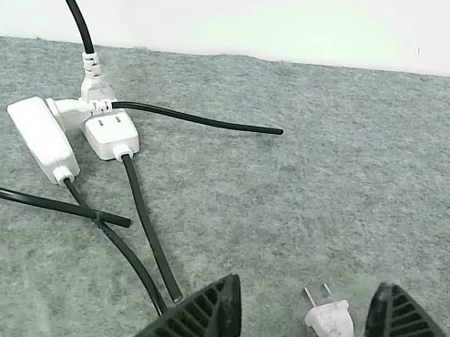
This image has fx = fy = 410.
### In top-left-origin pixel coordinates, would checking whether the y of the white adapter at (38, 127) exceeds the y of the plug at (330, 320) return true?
No

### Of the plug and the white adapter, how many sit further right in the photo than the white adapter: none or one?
One

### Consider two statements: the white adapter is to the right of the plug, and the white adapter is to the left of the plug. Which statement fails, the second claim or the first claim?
The first claim

